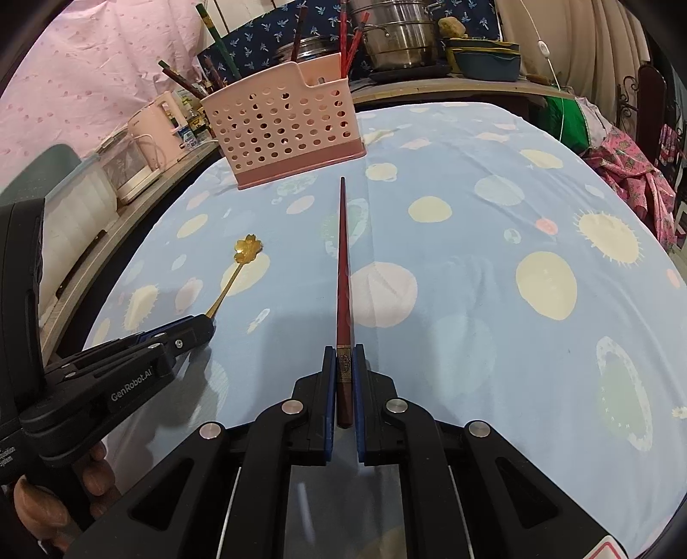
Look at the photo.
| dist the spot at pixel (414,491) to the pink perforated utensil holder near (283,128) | 0.35 m |
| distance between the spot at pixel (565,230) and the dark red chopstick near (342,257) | 0.17 m |
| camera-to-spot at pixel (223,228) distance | 0.27 m |
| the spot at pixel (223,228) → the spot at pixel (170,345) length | 0.18 m |
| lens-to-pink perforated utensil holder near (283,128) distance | 0.28 m |
